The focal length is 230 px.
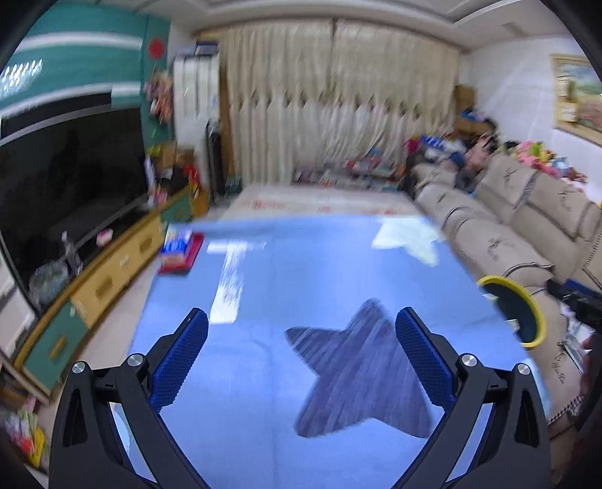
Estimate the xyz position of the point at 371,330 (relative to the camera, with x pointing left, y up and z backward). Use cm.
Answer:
(-9.5, -10.8, -27.8)

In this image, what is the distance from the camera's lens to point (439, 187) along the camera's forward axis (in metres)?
1.730

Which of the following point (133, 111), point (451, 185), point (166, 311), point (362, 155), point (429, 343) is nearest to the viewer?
point (429, 343)

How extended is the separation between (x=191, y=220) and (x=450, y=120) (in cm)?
327.9

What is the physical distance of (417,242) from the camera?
45.2cm

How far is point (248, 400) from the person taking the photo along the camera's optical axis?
199mm

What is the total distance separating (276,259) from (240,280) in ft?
0.254

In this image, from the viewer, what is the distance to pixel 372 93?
2.215 meters

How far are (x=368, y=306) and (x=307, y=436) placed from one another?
19.9 cm

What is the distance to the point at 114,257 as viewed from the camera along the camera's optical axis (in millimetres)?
1143

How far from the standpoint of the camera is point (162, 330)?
26.3cm

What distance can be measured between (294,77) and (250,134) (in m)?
0.915

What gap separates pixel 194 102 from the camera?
194.2 cm

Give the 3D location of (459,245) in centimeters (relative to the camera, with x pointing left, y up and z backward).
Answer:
(-105.4, 1.5, -125.0)

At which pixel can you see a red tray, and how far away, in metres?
[194, 248], 0.411 metres

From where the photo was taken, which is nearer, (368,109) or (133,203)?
(133,203)

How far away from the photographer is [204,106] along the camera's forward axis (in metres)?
2.026

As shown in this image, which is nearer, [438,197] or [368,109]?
[438,197]

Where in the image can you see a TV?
[71,188]
